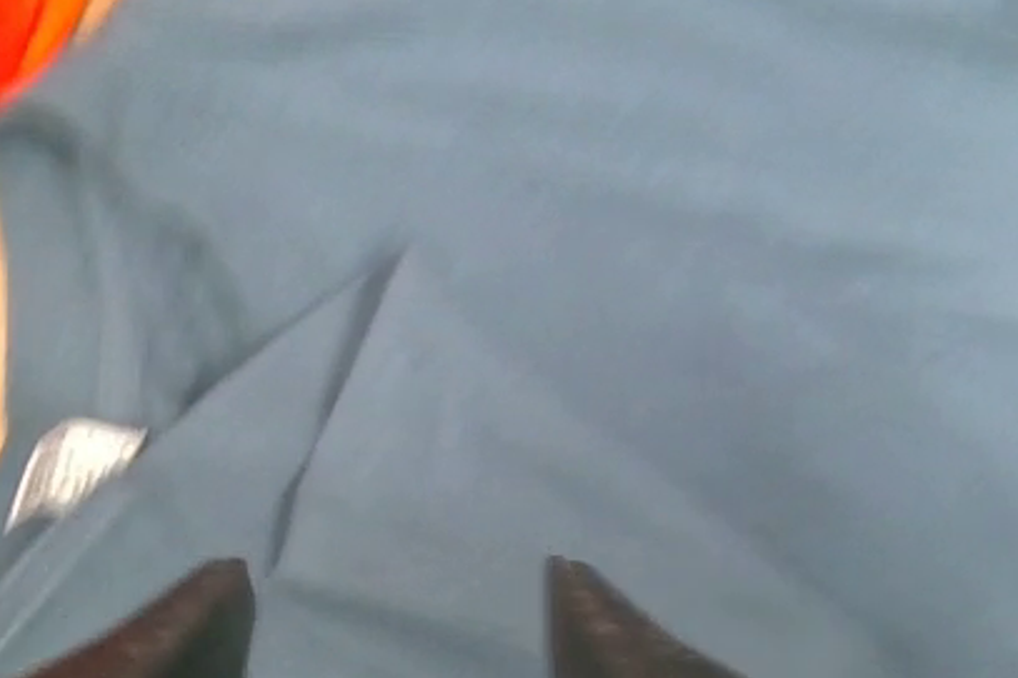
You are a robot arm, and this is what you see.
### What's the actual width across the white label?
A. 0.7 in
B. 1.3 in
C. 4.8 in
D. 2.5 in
A.

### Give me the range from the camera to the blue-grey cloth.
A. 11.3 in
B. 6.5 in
A.

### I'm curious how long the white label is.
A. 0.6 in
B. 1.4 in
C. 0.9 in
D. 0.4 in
B.

